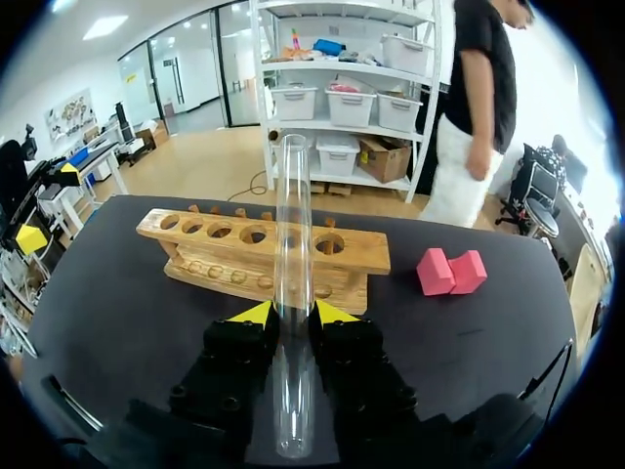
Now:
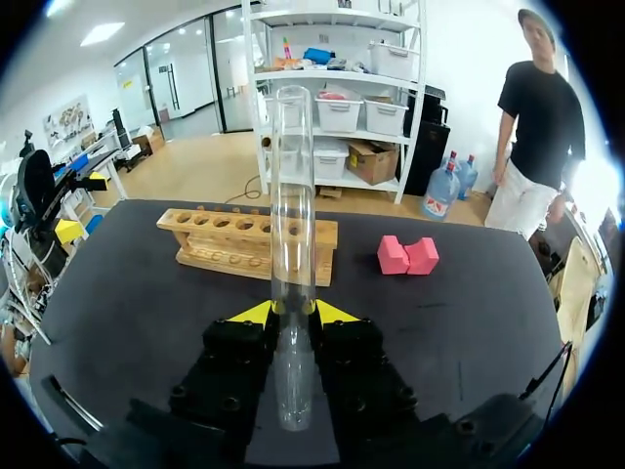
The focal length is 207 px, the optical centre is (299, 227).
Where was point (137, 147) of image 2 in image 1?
[140, 141]
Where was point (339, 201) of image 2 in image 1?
[348, 199]
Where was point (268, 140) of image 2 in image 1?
[275, 133]
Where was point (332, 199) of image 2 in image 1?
[341, 197]
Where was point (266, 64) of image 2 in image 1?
[273, 56]
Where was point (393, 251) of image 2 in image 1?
[440, 269]
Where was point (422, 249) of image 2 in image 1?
[469, 265]
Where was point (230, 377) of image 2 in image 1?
on the gripper
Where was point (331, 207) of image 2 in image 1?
[340, 207]
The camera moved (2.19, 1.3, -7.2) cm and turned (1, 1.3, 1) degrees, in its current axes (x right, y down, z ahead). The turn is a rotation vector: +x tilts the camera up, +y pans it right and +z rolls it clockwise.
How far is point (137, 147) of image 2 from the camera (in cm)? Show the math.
In image 1: (140, 141)
Lens distortion: too large to triangulate
Estimated depth ≈ 259.8 cm
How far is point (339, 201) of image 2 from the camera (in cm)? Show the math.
In image 1: (348, 199)
Lens distortion: small
Without the rotation = (348, 199) rotated by (-1, -1.3, -1) degrees = (343, 202)
Shift in x = 343 - 339 = 4 px, too small to triangulate
Estimated depth ≈ 164.6 cm
